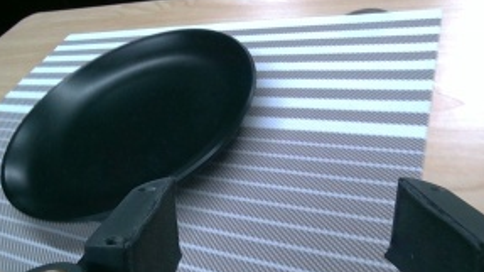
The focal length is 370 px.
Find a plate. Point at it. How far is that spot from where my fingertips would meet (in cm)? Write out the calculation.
Where the fingertips would meet: pixel (284, 208), depth ~ 11.2 cm
Plate: pixel (140, 115), depth ~ 31.0 cm
Forward = object depth - fingertip depth = 31.0 - 11.2 = 19.8 cm
Right of the fingertips ~ -10.6 cm
Down from the fingertips ~ -6.4 cm
Straight-line distance = sqrt(forward**2 + right**2 + down**2) = sqrt(19.8**2 + (-10.6)**2 + (-6.4)**2) = 23.4 cm
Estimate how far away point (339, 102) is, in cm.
26.3
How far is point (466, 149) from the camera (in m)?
0.21
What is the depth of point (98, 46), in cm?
43.5
